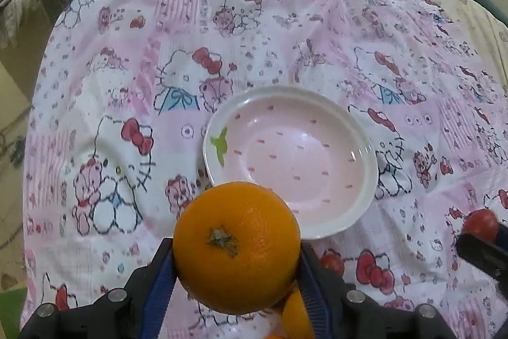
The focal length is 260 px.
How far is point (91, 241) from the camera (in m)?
0.22
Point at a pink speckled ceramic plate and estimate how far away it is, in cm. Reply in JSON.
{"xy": [286, 139], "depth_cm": 30.9}
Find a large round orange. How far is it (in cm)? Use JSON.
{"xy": [235, 247], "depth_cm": 9.5}
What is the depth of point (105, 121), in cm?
26.5
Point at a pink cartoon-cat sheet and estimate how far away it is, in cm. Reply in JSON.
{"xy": [191, 24], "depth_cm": 39.0}
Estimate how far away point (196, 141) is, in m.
0.28
